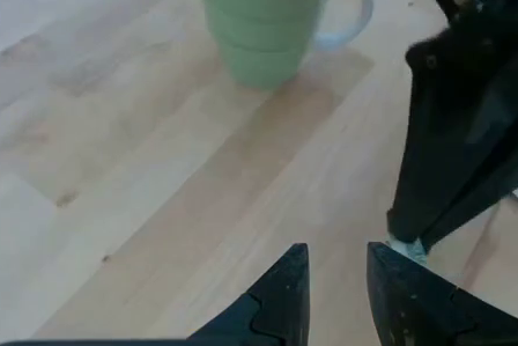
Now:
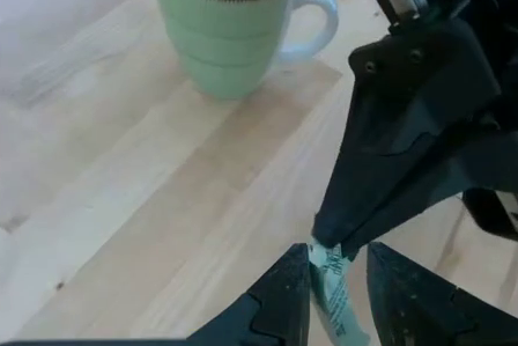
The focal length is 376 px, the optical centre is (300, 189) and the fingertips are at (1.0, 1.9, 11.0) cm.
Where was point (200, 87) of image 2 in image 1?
[237, 74]
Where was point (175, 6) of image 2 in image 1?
out of view
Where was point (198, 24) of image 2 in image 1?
[236, 8]
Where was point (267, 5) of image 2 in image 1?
out of view
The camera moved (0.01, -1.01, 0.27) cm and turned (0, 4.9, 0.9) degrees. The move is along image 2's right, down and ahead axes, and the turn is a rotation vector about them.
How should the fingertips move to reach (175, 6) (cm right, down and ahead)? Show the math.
Match in image 1: out of view, so can't triangulate
Depth ≈ 20.7 cm
Right of the camera ≈ -7.0 cm
Down from the camera ≈ -10.2 cm
Offset = (right, down, depth) - fingertips = (-7.0, -10.2, 20.7) - (1.0, 1.9, 11.0) = (-8.0, -12.1, 9.7) cm
Is that point where the fingertips would close? no
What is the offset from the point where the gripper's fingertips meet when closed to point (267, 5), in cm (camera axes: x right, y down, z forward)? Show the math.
Match in image 1: out of view, so can't triangulate
Depth ≈ 20.8 cm
Right of the camera = (x - centre x) * depth / focal length = (267 - 300) * 20.8 / 376 = -1.8 cm
Down from the camera = (y - centre y) * depth / focal length = (5 - 189) * 20.8 / 376 = -10.2 cm
Offset = (right, down, depth) - fingertips = (-1.8, -10.2, 20.8) - (1.0, 1.9, 11.0) = (-2.8, -12.1, 9.8) cm
Is that point where the fingertips would close? no
